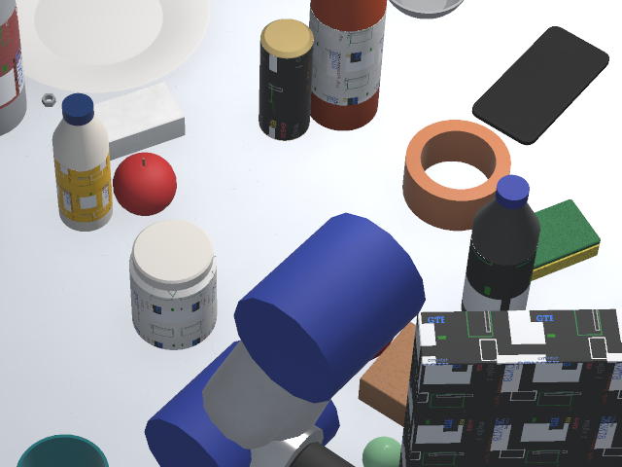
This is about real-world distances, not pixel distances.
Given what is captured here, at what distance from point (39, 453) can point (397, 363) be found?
0.352 metres

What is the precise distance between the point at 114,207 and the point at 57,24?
25.6cm

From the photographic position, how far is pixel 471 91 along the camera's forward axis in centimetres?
229.6

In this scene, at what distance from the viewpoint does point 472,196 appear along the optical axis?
214.7cm

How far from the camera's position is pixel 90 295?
2.118 m

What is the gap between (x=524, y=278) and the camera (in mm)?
2045

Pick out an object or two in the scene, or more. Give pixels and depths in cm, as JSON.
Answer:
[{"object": "box", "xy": [140, 120], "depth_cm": 221.8}, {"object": "bottle", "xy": [501, 250], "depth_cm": 200.1}]

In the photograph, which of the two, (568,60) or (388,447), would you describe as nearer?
(388,447)

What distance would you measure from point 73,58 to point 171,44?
0.105 m

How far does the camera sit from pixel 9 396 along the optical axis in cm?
204.2

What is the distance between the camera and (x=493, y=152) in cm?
218.6

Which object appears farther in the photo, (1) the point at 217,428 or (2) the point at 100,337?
(2) the point at 100,337

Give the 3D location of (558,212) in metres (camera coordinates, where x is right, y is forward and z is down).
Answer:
(0.246, 2.166, -0.021)

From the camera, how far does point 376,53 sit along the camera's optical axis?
2185mm

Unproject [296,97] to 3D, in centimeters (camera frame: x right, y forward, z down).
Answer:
(-1.4, 219.2, -13.7)

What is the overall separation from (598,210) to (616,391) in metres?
0.439

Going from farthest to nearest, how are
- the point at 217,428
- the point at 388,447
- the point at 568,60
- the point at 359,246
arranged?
the point at 568,60 > the point at 388,447 > the point at 217,428 > the point at 359,246

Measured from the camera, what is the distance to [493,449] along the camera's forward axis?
1856mm
